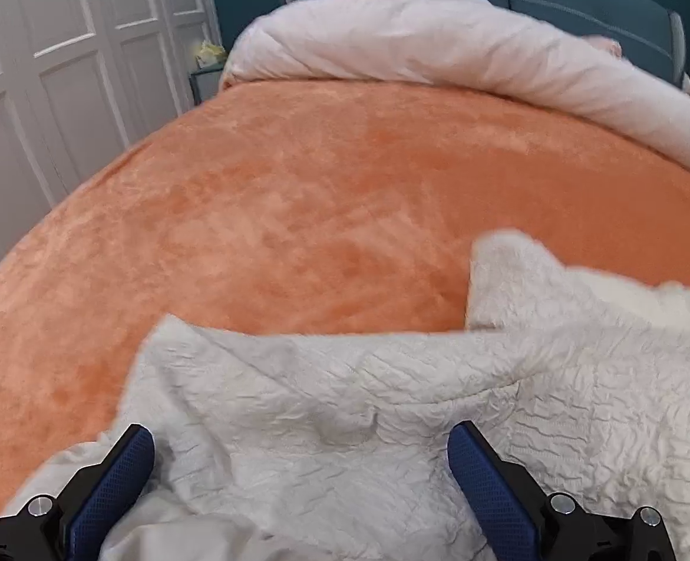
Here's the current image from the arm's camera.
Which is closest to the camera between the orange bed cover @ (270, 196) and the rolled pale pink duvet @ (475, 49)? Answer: the orange bed cover
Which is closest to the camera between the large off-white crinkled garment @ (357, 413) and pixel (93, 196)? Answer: the large off-white crinkled garment @ (357, 413)
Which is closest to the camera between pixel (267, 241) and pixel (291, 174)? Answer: pixel (267, 241)
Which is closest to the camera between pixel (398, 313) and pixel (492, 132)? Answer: pixel (398, 313)
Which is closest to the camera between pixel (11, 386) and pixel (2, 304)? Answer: pixel (11, 386)
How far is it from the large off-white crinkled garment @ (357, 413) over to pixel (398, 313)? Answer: about 8.5 cm
